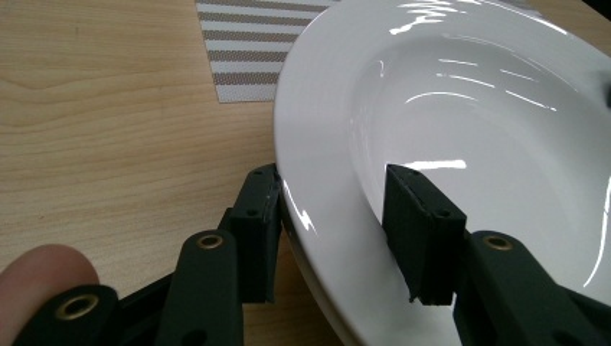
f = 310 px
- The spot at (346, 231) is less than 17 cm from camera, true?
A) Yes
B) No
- A
